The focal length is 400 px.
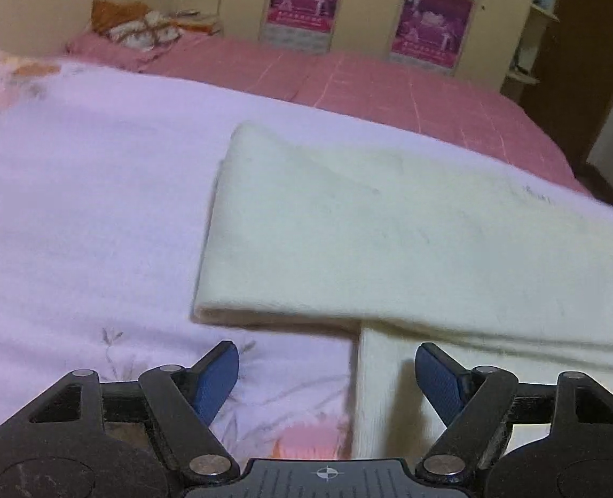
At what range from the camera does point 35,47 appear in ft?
3.290

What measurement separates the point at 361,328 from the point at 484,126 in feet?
4.251

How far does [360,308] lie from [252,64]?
1.405 metres

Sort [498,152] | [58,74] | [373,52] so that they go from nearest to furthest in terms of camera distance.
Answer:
[58,74] → [498,152] → [373,52]

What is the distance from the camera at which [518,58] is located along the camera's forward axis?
2.227 m

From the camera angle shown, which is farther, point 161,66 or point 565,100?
point 565,100

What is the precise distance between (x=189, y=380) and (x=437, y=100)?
1435 millimetres

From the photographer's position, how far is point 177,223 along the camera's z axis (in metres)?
0.200

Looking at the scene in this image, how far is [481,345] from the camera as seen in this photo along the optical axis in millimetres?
160

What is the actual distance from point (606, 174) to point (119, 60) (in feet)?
10.837

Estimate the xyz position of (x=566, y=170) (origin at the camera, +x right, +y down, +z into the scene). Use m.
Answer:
(0.872, -0.271, 1.131)

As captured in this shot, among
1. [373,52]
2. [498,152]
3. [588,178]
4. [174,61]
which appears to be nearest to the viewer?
[498,152]

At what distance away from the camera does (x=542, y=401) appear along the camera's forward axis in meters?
0.079

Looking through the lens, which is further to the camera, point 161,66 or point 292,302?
point 161,66

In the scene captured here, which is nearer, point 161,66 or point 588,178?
point 161,66

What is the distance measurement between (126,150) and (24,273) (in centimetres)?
11.7

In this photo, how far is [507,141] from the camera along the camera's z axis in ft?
3.846

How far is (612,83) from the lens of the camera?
214.8cm

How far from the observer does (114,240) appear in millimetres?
189

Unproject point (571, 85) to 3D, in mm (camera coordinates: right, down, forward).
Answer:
(1890, -1202, 2262)

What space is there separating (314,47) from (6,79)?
6.717ft

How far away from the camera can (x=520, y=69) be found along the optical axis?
7.231 feet

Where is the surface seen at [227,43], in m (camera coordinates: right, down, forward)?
(-0.359, -0.911, 1.596)
